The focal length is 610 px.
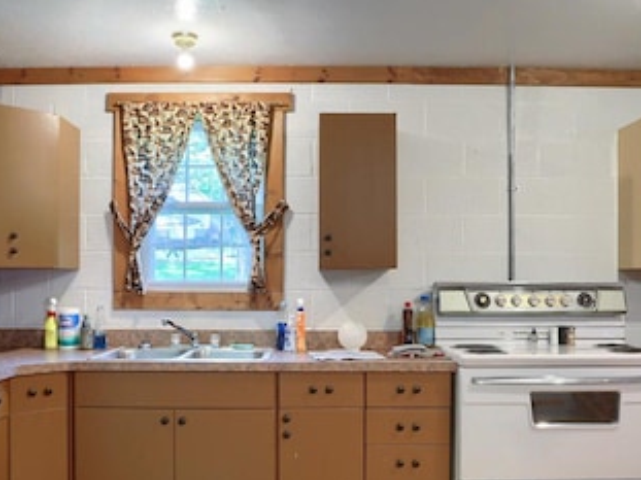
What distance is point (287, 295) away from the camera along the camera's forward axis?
10.9 feet

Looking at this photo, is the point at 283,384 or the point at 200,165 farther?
the point at 200,165

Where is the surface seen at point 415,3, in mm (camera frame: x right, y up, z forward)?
(397, 978, 2686)

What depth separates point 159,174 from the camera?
334 centimetres

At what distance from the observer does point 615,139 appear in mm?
3493

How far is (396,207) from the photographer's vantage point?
10.6 feet

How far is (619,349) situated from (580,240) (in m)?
0.68

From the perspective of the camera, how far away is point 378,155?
10.2 feet

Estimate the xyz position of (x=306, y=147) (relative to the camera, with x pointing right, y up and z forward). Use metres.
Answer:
(-0.08, 0.49, 3.42)

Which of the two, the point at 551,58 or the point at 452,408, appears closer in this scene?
the point at 452,408

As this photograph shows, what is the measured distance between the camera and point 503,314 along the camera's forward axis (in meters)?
3.15

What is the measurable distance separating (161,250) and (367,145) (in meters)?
1.26

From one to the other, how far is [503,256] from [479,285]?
329mm

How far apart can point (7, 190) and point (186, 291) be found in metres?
1.00

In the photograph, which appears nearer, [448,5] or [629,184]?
[448,5]

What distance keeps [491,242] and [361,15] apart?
1392 millimetres

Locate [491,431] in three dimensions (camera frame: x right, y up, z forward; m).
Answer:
(0.76, -0.85, 2.62)

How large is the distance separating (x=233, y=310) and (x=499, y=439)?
1.52 metres

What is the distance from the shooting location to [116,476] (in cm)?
263

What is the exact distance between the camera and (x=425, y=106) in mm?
3449

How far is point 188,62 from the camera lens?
3.01 meters
